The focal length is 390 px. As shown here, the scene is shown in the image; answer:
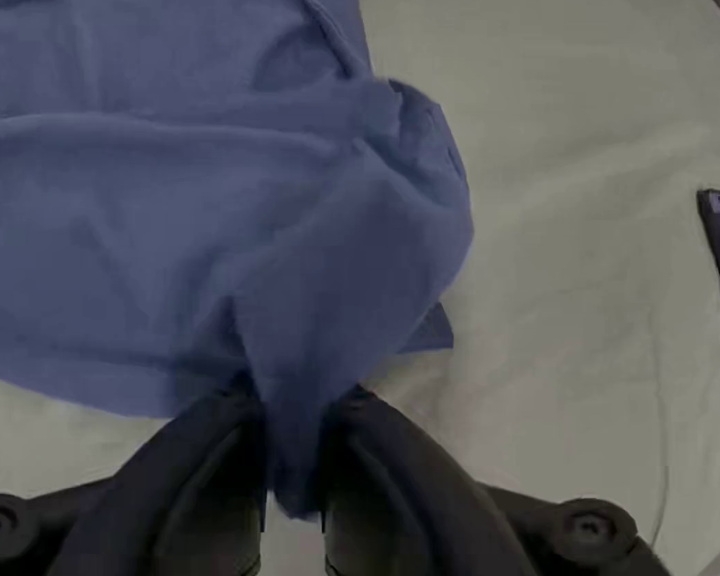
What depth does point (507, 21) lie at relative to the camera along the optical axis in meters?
0.254

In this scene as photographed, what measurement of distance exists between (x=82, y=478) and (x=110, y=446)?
22mm

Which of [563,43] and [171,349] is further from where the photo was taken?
[563,43]

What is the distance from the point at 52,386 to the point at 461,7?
1.201ft

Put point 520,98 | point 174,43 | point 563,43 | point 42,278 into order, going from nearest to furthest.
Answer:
point 42,278, point 174,43, point 520,98, point 563,43

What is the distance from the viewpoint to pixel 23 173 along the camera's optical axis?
144mm

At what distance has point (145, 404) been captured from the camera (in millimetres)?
141

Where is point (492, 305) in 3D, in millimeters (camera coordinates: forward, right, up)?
(176, 61, -9)

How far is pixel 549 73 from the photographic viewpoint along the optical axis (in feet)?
0.779

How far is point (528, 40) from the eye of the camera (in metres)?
0.249

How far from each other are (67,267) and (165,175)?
6.4cm

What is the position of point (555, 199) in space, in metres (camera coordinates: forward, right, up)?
(0.200, 0.111, 0.044)

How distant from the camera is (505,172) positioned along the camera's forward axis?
0.658 feet

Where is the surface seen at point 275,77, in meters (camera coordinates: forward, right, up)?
(0.176, -0.042, 0.107)

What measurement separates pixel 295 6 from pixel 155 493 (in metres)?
0.241

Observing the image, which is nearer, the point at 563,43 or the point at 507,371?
the point at 507,371

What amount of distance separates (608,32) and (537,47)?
124 millimetres

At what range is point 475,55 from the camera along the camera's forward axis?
232mm

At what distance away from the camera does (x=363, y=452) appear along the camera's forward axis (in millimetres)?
77

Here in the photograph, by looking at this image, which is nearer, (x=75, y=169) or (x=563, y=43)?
(x=75, y=169)

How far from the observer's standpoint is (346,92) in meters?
0.172

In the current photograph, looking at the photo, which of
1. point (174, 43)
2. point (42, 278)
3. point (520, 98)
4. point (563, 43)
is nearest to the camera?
point (42, 278)

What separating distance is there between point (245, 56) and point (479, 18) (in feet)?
0.650
